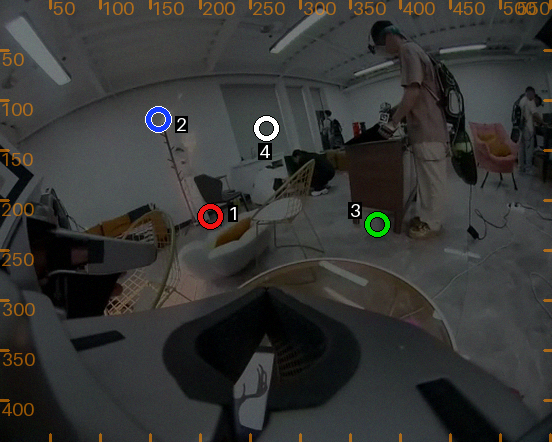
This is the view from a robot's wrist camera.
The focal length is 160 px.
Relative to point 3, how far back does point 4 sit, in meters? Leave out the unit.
2.03
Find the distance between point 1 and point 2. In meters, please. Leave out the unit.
2.06
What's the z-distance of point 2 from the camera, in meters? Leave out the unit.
2.09
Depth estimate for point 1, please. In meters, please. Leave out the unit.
2.91
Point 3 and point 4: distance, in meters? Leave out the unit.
3.20
